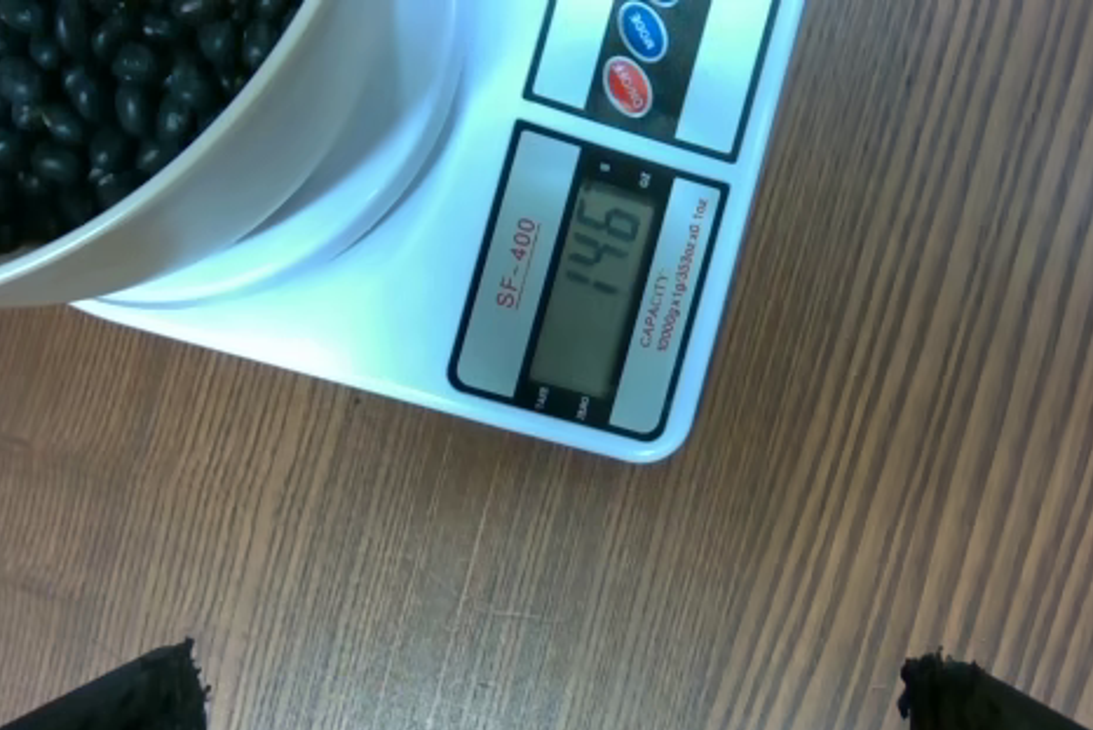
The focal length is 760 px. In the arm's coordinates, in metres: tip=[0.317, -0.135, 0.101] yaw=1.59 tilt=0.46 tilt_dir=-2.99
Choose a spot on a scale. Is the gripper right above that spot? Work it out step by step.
Scale: pixel (486, 273)
Where the gripper would land: (597, 550)
Error right in the picture ≈ -0.027 m
Error up in the picture ≈ 0.071 m
Picture right, in the arm's axes = (cos(yaw), sin(yaw)) = (cos(1.59), sin(1.59)) = (-0.019, 1.000)
Picture up, in the arm's axes = (-sin(yaw), cos(yaw)) = (-1.000, -0.019)
Move = error right × picture right + error up × picture up = -0.027 × (-0.019, 1.000) + 0.071 × (-1.000, -0.019) = (-0.070, -0.028) m
New position = tip + move = (0.317, -0.135) + (-0.070, -0.028) = (0.247, -0.163) m
Distance to move = √((-0.070)² + (-0.028)²) = 0.075 m
Lined up (within 0.02 m)? 0.075 ≥ 0.02, so no
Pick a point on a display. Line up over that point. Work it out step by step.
Display: pixel (596, 280)
Where the gripper would land: (597, 550)
Error right in the picture ≈ 0.000 m
Error up in the picture ≈ 0.069 m
Picture right, in the arm's axes = (cos(yaw), sin(yaw)) = (cos(1.59), sin(1.59)) = (-0.019, 1.000)
Picture up, in the arm's axes = (-sin(yaw), cos(yaw)) = (-1.000, -0.019)
Move = error right × picture right + error up × picture up = 0.000 × (-0.019, 1.000) + 0.069 × (-1.000, -0.019) = (-0.069, -0.001) m
New position = tip + move = (0.317, -0.135) + (-0.069, -0.001) = (0.248, -0.136) m
Distance to move = √((-0.069)² + (-0.001)²) = 0.069 m
Lined up to begin with (within 0.02 m)? 0.069 ≥ 0.02, so no
